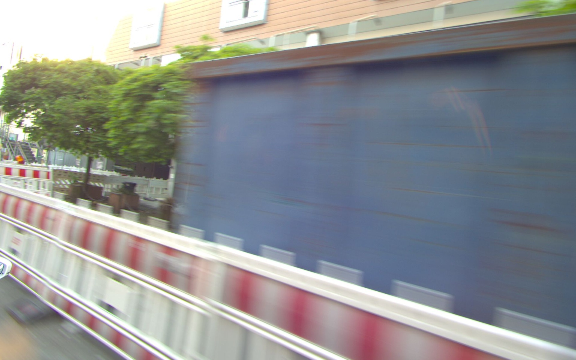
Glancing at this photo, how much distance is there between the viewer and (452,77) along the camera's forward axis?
1.25 metres

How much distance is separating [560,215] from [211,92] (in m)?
2.05

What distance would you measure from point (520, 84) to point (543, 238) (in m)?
0.65

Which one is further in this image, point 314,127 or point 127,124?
point 127,124

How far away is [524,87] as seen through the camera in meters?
1.14

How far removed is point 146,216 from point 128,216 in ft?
1.83

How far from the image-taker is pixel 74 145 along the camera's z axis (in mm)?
11051

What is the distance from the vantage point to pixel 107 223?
304 inches

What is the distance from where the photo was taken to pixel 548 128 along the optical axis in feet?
3.63

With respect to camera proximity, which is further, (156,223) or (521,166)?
(156,223)

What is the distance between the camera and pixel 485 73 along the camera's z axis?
3.87 ft

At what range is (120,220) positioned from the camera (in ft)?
27.7

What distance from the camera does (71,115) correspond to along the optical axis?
29.8 feet

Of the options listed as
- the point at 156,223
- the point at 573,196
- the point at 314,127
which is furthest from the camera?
the point at 156,223

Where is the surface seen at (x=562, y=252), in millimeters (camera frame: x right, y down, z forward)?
(1103, 249, 1195)

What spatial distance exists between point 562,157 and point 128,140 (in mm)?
7700

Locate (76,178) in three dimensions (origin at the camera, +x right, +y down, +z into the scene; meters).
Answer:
(-8.66, -0.38, 12.04)

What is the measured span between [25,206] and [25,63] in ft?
33.5

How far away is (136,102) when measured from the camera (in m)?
5.95

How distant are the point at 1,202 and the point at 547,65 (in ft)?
18.5

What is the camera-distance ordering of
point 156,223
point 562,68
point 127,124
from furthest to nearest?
point 156,223 > point 127,124 > point 562,68

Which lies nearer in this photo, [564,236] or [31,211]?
[564,236]

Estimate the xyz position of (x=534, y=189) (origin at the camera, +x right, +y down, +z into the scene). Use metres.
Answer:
(0.95, 0.01, 1.14)
